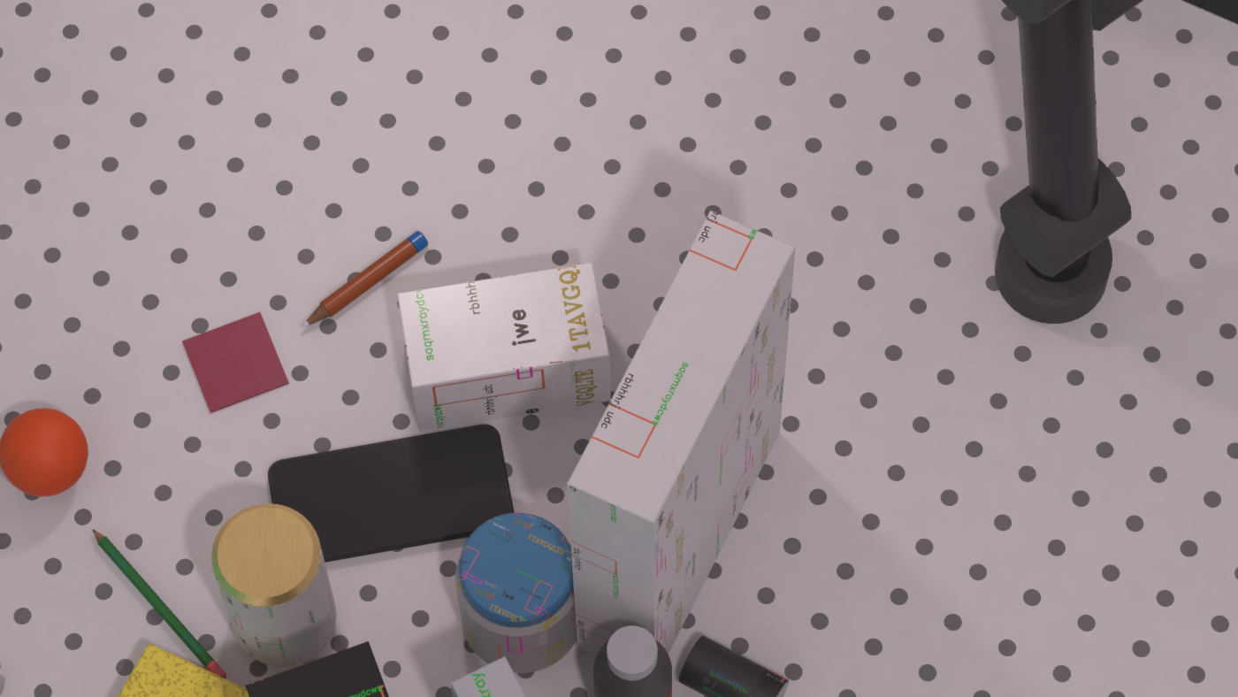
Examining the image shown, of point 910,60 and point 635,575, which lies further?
point 910,60

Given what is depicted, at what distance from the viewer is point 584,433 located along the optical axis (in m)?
2.282

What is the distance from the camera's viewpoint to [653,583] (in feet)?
6.717

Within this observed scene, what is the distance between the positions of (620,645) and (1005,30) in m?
0.563

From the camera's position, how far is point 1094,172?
218.4 centimetres

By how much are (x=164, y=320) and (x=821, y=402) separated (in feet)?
1.426

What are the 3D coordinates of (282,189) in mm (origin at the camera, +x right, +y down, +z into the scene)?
(-225, -106, 2355)

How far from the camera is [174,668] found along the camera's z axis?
218.2 cm

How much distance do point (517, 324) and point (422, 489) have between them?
0.126 meters

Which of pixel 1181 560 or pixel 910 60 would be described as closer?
pixel 1181 560

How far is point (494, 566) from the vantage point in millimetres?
2144

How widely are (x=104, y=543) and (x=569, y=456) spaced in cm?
30.3

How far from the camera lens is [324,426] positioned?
7.501 feet

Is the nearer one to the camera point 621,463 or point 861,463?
point 621,463

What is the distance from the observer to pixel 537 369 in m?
2.224

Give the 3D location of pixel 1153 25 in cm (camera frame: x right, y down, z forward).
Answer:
(36.4, -22.0, 239.8)

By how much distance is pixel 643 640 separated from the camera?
209.2 cm
